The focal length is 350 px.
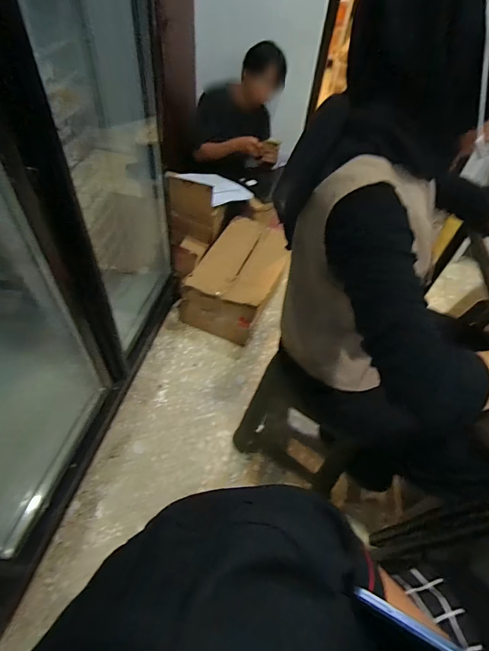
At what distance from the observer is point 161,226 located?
4.002 feet

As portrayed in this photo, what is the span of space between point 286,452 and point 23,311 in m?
1.081

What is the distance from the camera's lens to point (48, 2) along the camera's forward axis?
0.744 meters

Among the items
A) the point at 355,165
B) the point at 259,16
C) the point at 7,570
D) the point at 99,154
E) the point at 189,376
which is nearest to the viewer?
the point at 355,165

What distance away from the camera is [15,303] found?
130.1 centimetres

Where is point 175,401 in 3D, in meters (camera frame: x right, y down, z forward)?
(-0.246, 0.271, 1.248)

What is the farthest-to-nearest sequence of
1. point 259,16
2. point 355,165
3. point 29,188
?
point 259,16 > point 29,188 > point 355,165

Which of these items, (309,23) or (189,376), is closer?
(189,376)

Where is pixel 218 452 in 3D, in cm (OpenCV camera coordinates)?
(-8.7, 41.8, 115.3)

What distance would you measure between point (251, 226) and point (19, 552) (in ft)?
4.341

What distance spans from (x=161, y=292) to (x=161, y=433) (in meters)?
0.504

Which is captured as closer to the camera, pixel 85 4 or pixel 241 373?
pixel 85 4

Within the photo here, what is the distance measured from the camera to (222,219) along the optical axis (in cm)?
147.6

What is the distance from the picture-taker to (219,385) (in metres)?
1.305

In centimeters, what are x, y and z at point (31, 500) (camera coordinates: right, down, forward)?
(-49.5, 40.7, 81.5)

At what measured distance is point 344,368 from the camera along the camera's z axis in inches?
26.69

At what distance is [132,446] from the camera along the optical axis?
3.750ft

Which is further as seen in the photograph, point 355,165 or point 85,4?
point 85,4

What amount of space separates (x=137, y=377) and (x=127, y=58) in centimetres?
95.1

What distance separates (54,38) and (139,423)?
41.48 inches

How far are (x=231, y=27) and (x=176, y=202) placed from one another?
1.260 meters

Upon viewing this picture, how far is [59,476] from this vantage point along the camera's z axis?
2.826 feet

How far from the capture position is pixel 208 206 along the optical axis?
4.570 feet
